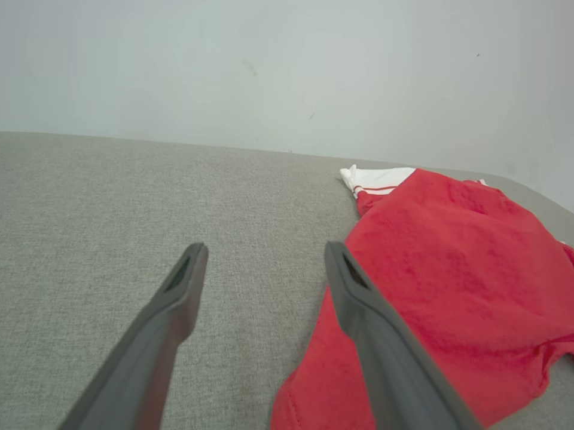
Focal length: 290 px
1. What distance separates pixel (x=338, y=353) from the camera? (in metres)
Approximately 0.163 metres.
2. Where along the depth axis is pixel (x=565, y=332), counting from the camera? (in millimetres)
Pixel (x=565, y=332) sits about 217 millimetres away.
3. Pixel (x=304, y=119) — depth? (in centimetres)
Roughly 70.2 centimetres.
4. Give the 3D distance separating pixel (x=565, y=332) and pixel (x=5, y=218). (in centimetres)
They're about 41.7 centimetres apart.
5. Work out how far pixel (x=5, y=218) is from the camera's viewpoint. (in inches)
It's 7.8 inches away.
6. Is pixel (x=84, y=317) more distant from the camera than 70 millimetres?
Yes
